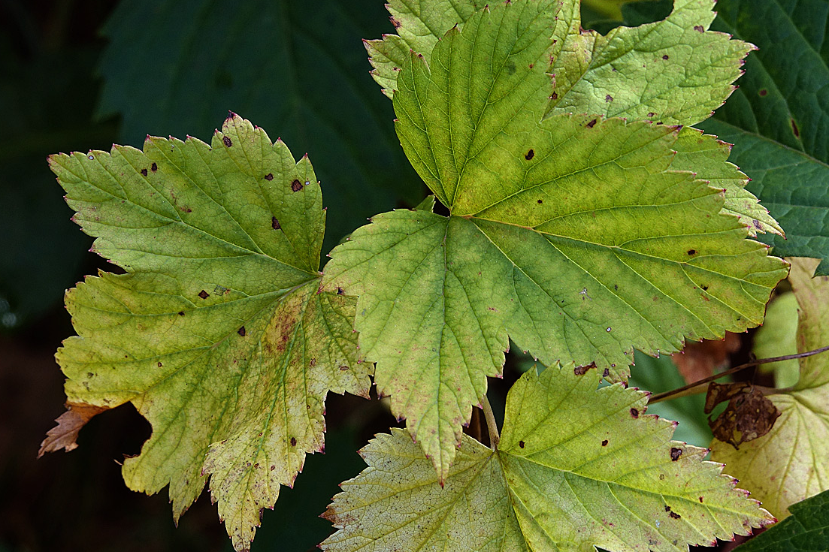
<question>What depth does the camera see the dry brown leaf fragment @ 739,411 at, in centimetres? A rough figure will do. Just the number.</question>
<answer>16</answer>
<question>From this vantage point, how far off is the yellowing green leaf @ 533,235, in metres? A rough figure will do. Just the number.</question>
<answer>0.14</answer>
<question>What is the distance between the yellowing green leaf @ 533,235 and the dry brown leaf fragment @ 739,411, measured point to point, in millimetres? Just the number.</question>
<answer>51</answer>
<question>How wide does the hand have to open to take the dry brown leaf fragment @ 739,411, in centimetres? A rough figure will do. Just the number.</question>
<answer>1</answer>
